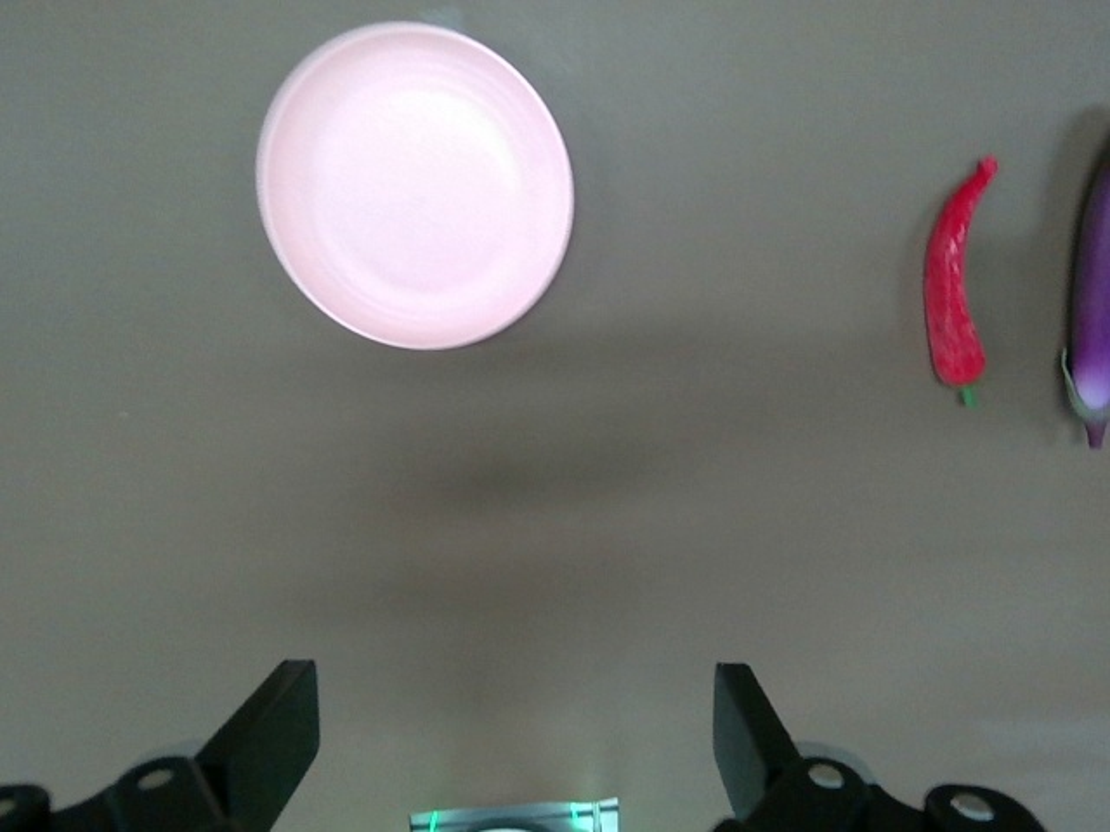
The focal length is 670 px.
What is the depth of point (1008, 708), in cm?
61.9
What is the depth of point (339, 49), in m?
0.408
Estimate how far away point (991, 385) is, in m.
0.519
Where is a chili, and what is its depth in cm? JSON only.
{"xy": [954, 285], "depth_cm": 47.2}
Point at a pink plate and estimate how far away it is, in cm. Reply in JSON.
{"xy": [415, 182], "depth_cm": 44.5}
